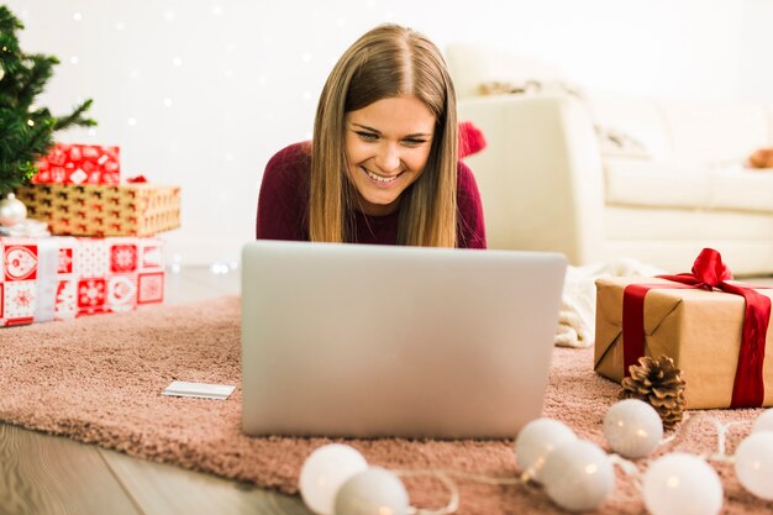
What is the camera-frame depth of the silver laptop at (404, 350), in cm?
78.1
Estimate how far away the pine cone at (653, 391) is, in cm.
101.9
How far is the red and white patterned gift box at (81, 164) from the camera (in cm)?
183.1
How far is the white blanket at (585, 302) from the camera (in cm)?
169.3
